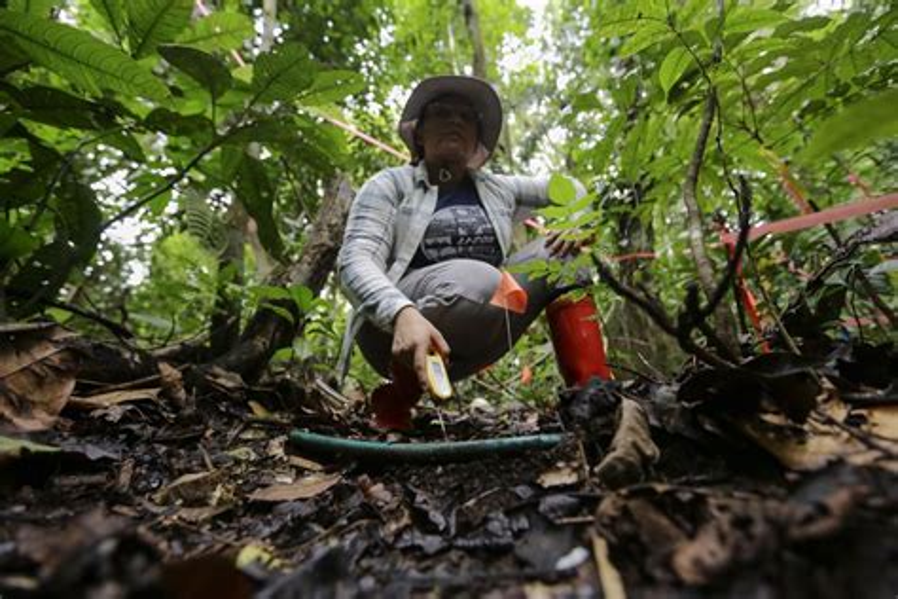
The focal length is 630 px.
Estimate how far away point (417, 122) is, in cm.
204.5
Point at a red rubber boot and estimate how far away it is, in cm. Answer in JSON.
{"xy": [578, 340], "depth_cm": 171.0}
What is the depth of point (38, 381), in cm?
113.1
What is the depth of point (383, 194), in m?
1.831
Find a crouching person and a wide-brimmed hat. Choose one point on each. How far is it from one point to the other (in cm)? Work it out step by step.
Crouching person: pixel (451, 254), depth ≈ 187.1 cm
Wide-brimmed hat: pixel (465, 90), depth ≈ 195.2 cm
Difference across the image ≈ 51.6 cm
Depth difference = 195.2 − 187.1 = 8.1 cm
Distance = √(difference across the image² + depth difference²) = √(51.6² + 8.1²) = 52.2 cm
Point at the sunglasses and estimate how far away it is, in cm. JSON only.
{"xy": [451, 112], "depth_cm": 194.4}
